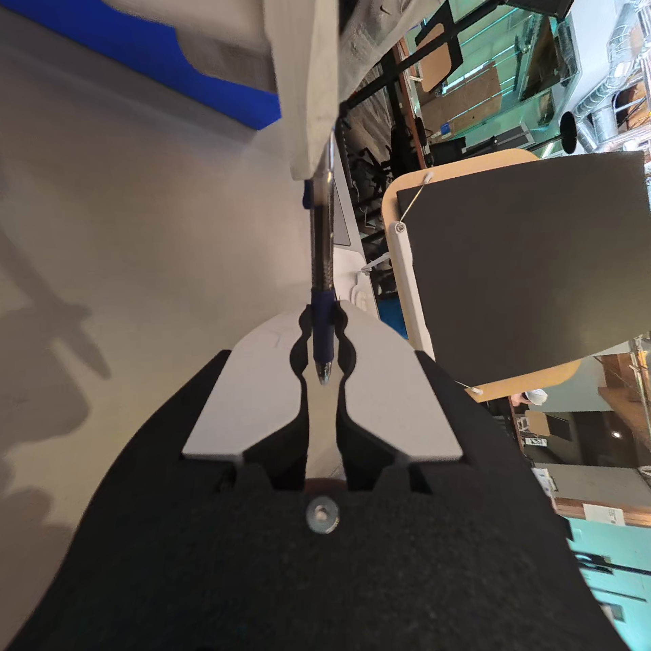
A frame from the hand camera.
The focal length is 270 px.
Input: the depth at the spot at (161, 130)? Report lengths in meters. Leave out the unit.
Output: 0.244
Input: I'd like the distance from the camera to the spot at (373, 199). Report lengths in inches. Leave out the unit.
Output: 104.5
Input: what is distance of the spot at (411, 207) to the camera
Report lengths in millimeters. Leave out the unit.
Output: 372
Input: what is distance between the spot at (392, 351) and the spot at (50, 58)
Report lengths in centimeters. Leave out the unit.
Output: 29.4
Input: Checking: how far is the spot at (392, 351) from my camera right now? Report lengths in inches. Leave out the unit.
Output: 3.7
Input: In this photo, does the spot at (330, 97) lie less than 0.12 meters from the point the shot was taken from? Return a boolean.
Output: True
